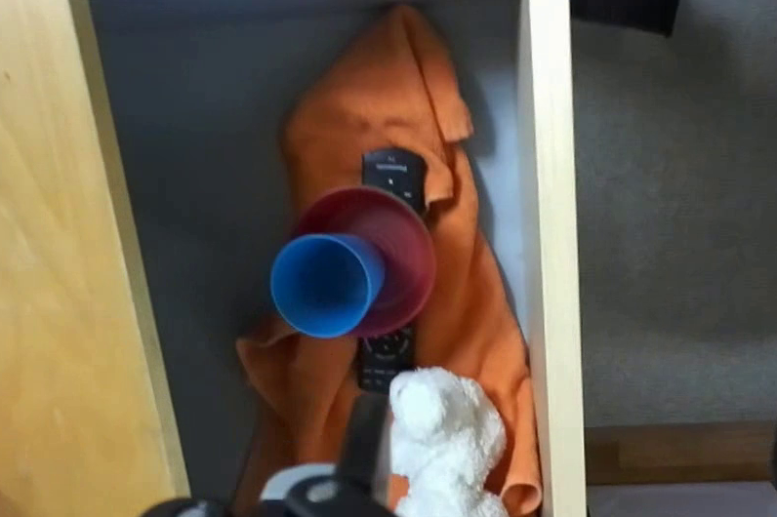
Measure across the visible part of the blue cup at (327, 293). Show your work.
True size ≈ 7.9 cm
Endpoints: (327, 234), (327, 338)
Apparent size = 338 − 234 = 104 px
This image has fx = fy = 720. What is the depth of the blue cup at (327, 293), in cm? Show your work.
Distance = focal length × true size / apparent size = 720 × 7.9 / 104 = 54.7 cm
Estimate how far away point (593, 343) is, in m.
1.248
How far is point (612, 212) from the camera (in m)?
1.173
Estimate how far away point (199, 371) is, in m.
0.700
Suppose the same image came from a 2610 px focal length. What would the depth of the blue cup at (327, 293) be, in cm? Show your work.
Distance = focal length × true size / apparent size = 2610 × 7.9 / 104 = 198.3 cm
